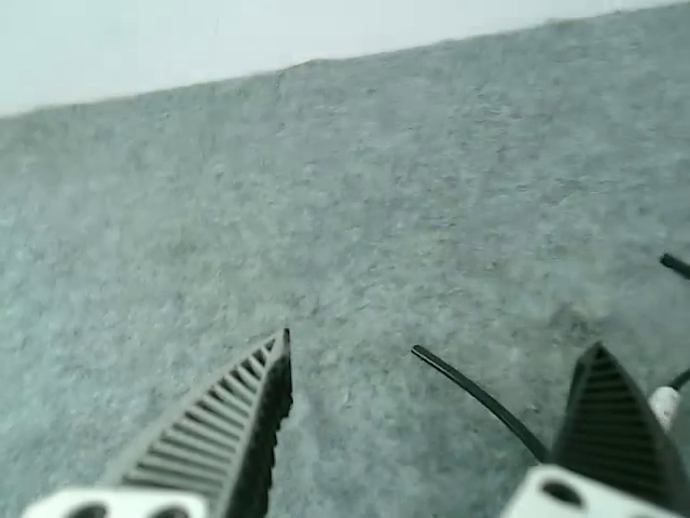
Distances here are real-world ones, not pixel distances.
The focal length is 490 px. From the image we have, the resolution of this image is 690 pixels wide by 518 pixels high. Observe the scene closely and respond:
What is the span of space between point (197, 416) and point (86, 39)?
406 millimetres

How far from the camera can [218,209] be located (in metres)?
0.31

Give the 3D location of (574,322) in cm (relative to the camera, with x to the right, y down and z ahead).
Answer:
(10.4, 2.8, 21.9)

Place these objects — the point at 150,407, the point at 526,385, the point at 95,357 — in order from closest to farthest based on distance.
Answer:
1. the point at 526,385
2. the point at 150,407
3. the point at 95,357

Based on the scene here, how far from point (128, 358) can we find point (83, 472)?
0.184 ft

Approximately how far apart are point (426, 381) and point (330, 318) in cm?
5.8

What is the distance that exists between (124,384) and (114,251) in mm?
98

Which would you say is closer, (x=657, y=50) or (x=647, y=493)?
(x=647, y=493)

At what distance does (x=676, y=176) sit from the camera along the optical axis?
0.26 meters

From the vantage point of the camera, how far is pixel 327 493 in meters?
0.20

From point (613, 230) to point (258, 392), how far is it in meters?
0.21

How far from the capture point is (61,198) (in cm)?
35.5

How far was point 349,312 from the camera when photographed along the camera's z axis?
0.804ft

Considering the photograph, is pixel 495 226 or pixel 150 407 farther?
pixel 495 226

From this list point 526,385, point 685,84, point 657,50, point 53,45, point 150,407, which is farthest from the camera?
point 53,45

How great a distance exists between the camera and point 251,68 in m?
0.41

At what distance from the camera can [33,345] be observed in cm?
27.3

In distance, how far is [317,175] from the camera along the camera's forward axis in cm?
31.4

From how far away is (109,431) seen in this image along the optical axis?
23.1cm

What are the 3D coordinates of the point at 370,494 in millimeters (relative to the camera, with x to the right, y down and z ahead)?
(11, 92, 192)

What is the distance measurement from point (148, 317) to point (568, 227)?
0.23 metres

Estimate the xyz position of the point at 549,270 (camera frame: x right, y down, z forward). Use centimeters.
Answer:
(10.1, 0.5, 23.7)

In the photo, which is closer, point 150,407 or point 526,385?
point 526,385
